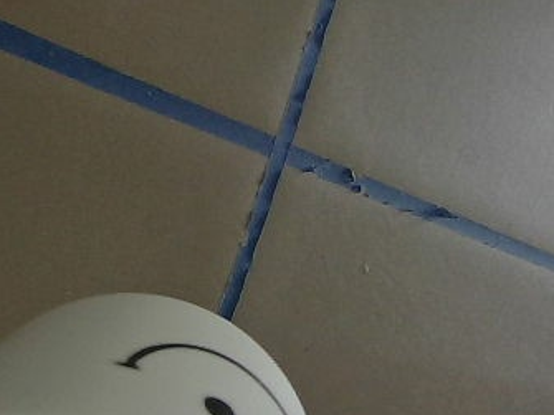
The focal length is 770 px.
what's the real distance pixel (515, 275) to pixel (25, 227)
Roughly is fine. ~32 centimeters
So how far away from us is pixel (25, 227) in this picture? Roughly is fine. ~29 centimeters
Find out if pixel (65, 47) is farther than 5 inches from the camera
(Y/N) Y
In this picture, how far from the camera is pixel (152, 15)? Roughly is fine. ~31 centimeters
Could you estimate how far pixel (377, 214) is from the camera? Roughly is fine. ~41 centimeters
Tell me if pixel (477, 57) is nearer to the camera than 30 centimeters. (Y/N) N
